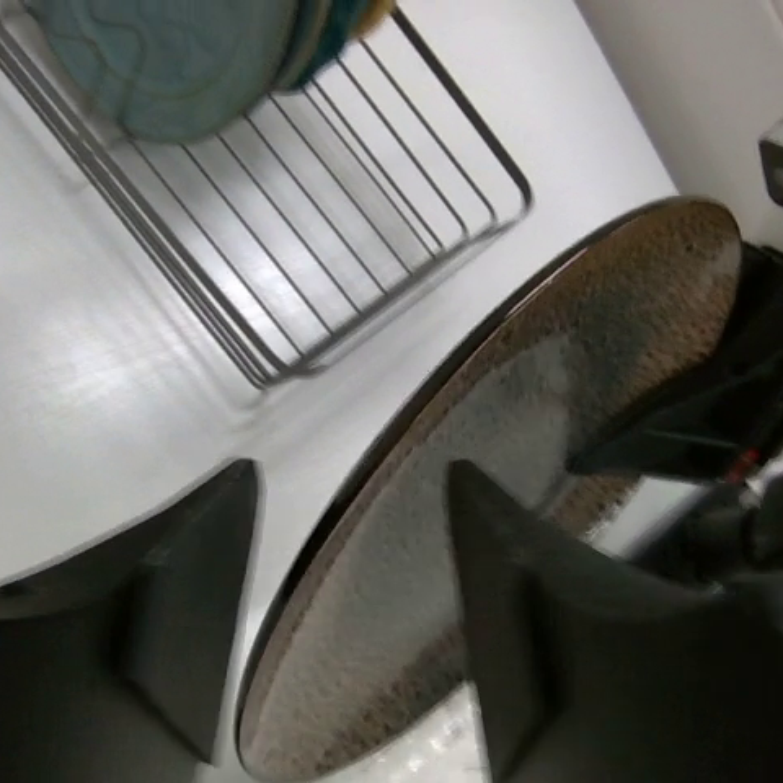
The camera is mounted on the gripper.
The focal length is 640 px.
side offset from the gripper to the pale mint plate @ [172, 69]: Left 12.2 cm
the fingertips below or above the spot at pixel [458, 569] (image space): Above
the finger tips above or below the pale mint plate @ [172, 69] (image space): Below
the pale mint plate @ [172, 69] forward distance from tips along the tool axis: 33.6 cm
